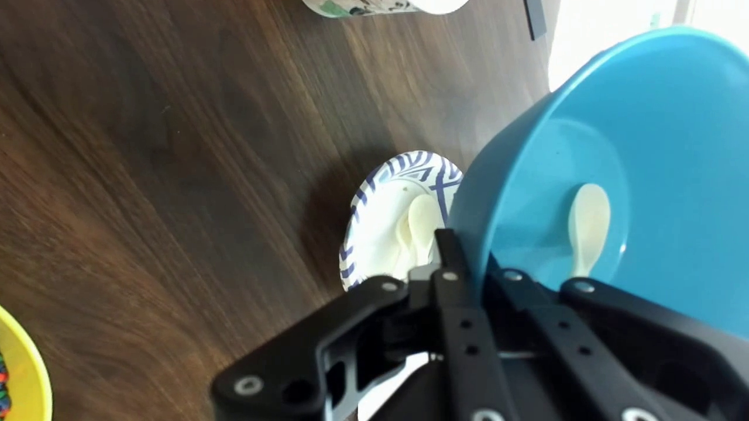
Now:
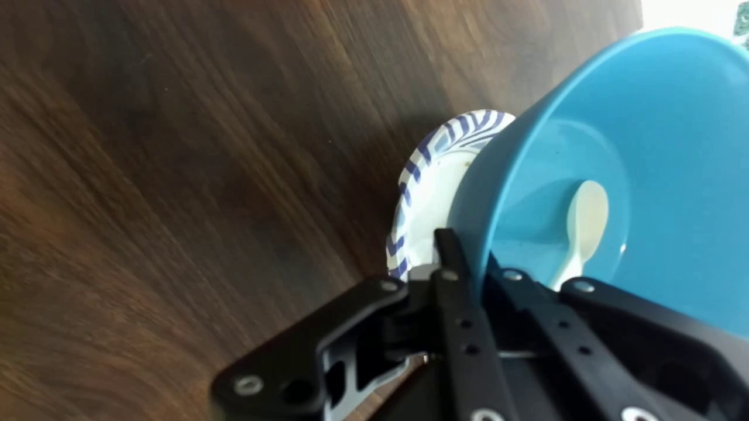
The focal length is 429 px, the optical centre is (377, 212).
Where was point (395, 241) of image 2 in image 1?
[346, 249]
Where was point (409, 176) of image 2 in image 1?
[359, 201]
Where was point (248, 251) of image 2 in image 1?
[232, 254]
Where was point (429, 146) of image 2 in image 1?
[375, 179]
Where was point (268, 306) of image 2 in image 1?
[246, 297]
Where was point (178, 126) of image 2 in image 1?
[186, 159]
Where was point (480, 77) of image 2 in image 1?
[417, 122]
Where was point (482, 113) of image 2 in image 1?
[415, 154]
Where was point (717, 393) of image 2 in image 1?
on the gripper
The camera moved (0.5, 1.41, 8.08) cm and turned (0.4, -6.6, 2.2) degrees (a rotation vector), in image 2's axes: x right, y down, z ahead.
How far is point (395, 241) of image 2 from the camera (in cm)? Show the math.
Same point in image 1: (346, 249)
Lens distortion: small
Without the rotation = (346, 249) rotated by (-0.4, 6.6, -2.2) degrees = (397, 252)
Disparity in y = 252 - 241 = 11 px
Pixels from centre = 252 - 212 = 40 px
Depth = (focal length * move down - pixels from centre * move ahead) / disparity = (429 * 1.41 - 40 * 8.08) / 11 = (604.89 - 323.2) / 11 = 281.69 / 11 = 25.6 cm
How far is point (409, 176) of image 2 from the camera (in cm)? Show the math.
Same point in image 1: (359, 201)
Lens distortion: small
Without the rotation = (359, 201) rotated by (-0.4, 6.6, -2.2) degrees = (408, 204)
Disparity in y = 204 - 176 = 28 px
Pixels from centre = 204 - 212 = -8 px
Depth = (focal length * move down - pixels from centre * move ahead) / disparity = (429 * 1.41 - (-8) * 8.08) / 28 = (604.89 - (-64.64)) / 28 = 669.53 / 28 = 23.9 cm
